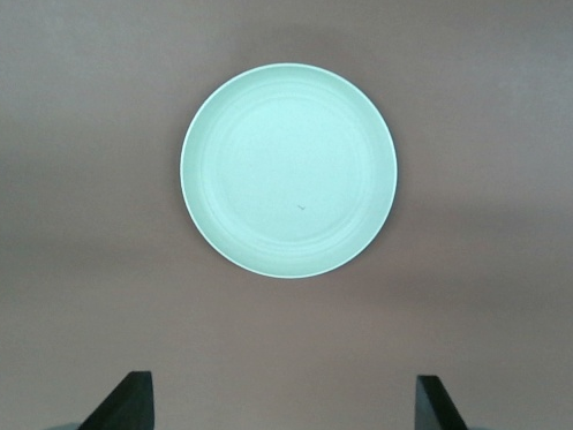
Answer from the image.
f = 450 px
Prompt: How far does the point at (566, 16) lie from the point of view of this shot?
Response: 17 in

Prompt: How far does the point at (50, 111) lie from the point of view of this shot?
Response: 19 in

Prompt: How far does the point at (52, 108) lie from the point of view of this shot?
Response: 19 in

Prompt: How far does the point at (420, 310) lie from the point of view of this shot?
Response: 20 in

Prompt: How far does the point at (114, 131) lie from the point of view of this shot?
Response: 19 in

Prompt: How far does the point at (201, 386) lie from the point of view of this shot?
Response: 22 in

